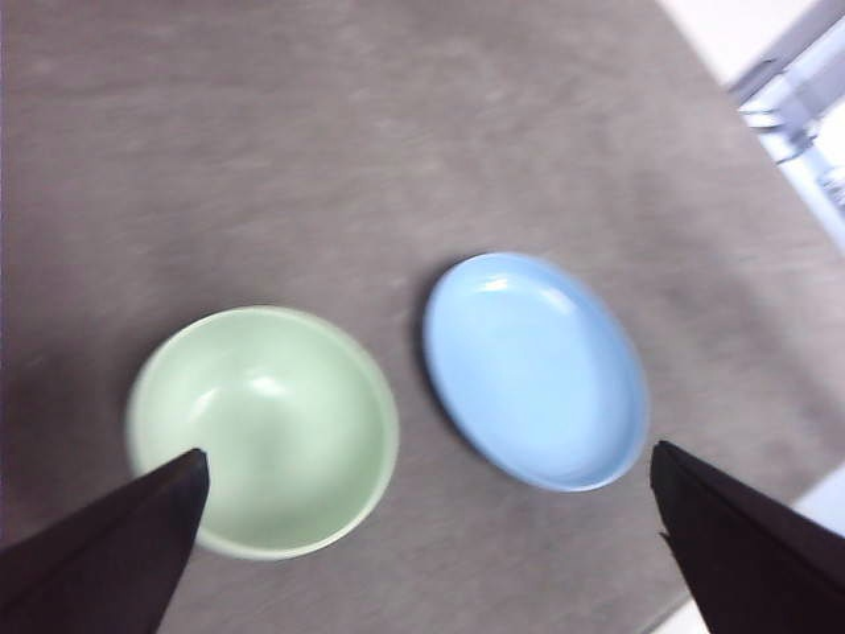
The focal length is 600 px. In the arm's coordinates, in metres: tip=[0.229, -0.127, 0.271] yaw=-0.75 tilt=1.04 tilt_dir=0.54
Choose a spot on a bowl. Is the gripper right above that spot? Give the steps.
Bowl: pixel (264, 428)
Where the gripper would land: below the picture
Error right in the picture ≈ -0.004 m
Error up in the picture ≈ 0.110 m
Picture right, in the arm's axes = (cos(yaw), sin(yaw)) = (cos(-0.75), sin(-0.75)) = (0.732, -0.682)
Picture up, in the arm's axes = (-sin(yaw), cos(yaw)) = (0.682, 0.732)
Move = error right · picture right + error up · picture up = -0.004 · (0.732, -0.682) + 0.110 · (0.682, 0.732) = (0.072, 0.083) m
New position = tip + move = (0.229, -0.127) + (0.072, 0.083) = (0.301, -0.044) m
Distance to move = √(0.072² + 0.083²) = 0.110 m
Lined up (within 0.02 m)? 0.110 ≥ 0.02, so no
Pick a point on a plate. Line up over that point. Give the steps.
Plate: pixel (535, 369)
Where the gripper would land: below the picture
Error right in the picture ≈ 0.201 m
Error up in the picture ≈ 0.199 m
Picture right, in the arm's axes = (cos(yaw), sin(yaw)) = (cos(-0.75), sin(-0.75)) = (0.732, -0.682)
Picture up, in the arm's axes = (-sin(yaw), cos(yaw)) = (0.682, 0.732)
Move = error right · picture right + error up · picture up = 0.201 · (0.732, -0.682) + 0.199 · (0.682, 0.732) = (0.283, 0.009) m
New position = tip + move = (0.229, -0.127) + (0.283, 0.009) = (0.512, -0.118) m
Distance to move = √(0.283² + 0.009²) = 0.283 m
Already lined up (within 0.02 m)? 0.283 ≥ 0.02, so no
